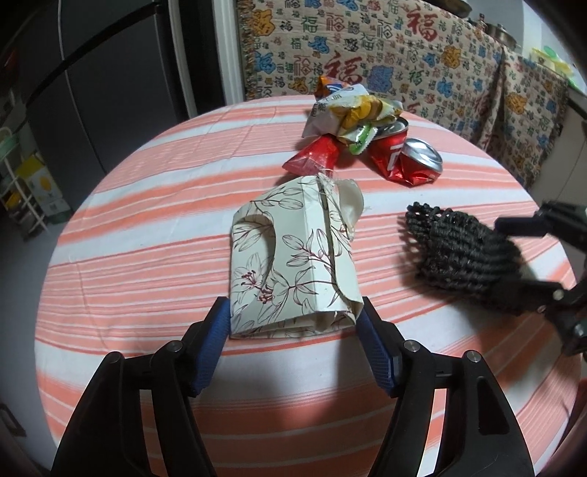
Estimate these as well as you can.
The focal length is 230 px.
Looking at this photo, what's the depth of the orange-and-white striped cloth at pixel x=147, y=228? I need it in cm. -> 15.6
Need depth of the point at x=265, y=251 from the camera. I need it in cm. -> 12.3
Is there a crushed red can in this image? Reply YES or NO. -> YES
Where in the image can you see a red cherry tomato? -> can't see any red cherry tomato
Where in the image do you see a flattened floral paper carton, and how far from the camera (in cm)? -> x=290, y=257, 10.7 cm
